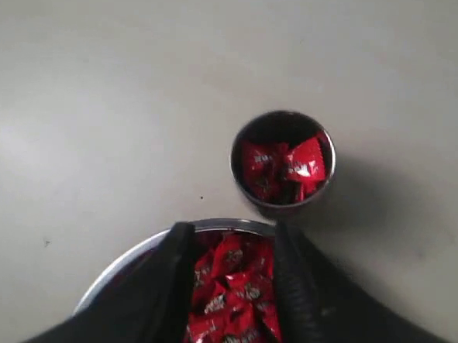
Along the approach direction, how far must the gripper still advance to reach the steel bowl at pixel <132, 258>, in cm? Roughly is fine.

Approx. 13 cm.

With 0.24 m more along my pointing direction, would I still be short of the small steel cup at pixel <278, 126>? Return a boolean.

false

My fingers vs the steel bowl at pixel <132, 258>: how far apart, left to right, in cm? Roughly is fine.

Probably 7 cm left.

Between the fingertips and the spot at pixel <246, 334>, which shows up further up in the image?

In the image, the fingertips appear further up.

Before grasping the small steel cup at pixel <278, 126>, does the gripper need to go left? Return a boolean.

false

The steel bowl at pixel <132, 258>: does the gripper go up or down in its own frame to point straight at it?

Move the gripper down.

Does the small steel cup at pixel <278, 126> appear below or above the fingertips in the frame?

The small steel cup at pixel <278, 126> appears above the fingertips in the frame.

